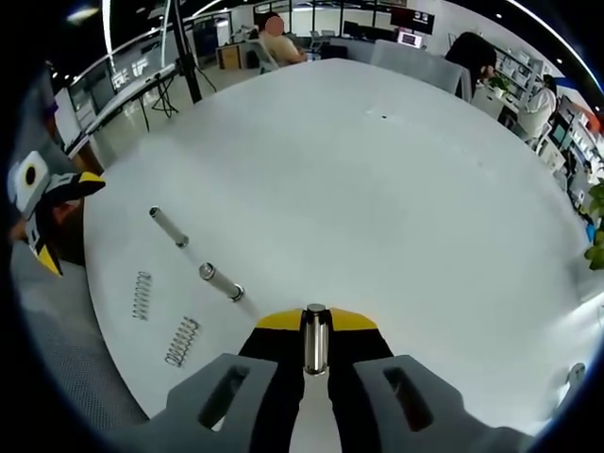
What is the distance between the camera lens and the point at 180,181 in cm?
24.6

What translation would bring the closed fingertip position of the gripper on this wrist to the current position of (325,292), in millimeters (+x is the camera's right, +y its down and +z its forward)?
(8, -2, 37)

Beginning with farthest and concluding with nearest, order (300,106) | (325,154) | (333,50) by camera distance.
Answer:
(333,50) > (300,106) > (325,154)

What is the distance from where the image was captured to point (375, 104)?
0.393 metres

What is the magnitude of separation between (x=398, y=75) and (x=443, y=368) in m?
0.979

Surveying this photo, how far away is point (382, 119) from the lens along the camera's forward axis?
0.346 meters

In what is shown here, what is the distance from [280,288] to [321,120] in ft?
0.978

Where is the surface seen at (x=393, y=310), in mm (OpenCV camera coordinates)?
(71, 77, 150)

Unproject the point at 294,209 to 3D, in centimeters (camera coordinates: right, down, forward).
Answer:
(-1.6, -1.3, 21.3)

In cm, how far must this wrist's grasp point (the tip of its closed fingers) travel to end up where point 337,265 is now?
5.9

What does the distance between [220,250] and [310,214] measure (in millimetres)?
101

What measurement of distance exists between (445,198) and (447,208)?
0.017 meters

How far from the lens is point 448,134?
0.337 metres

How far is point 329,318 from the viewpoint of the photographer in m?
0.100

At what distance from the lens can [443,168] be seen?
10.31 inches

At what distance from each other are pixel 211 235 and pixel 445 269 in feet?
0.815

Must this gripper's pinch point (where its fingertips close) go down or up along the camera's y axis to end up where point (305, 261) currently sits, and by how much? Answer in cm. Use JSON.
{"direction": "up", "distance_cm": 2.6}

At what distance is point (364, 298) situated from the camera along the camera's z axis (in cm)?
15.8

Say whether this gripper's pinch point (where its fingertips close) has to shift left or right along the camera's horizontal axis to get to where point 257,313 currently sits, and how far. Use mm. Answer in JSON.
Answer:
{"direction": "left", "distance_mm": 49}

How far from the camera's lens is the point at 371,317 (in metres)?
0.148

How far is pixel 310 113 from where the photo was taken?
349 millimetres

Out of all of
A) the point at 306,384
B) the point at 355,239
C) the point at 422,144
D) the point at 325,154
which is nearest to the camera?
the point at 306,384

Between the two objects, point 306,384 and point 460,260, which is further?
point 460,260

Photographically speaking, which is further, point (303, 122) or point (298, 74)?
point (298, 74)

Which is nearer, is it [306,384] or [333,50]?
[306,384]

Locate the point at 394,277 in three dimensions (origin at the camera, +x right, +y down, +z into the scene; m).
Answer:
(0.077, 0.051, 0.168)

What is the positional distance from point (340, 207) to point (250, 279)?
0.119m
